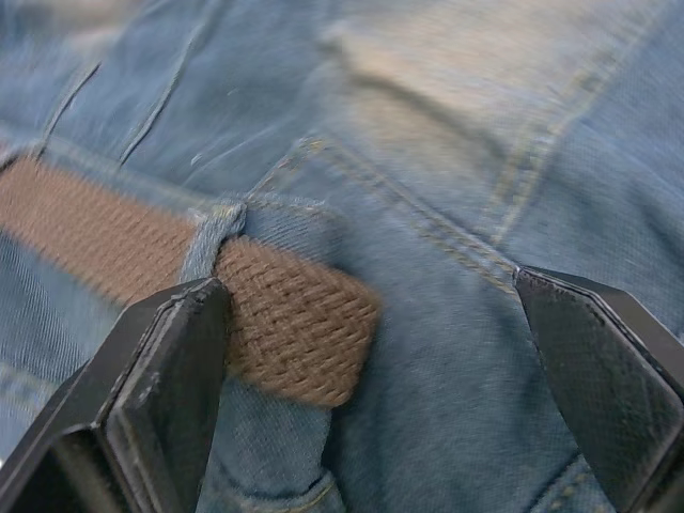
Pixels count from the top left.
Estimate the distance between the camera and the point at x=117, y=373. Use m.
about 0.061 m
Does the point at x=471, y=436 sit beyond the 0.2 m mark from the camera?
no
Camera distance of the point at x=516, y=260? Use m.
about 0.112 m
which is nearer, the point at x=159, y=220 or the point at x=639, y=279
the point at x=639, y=279
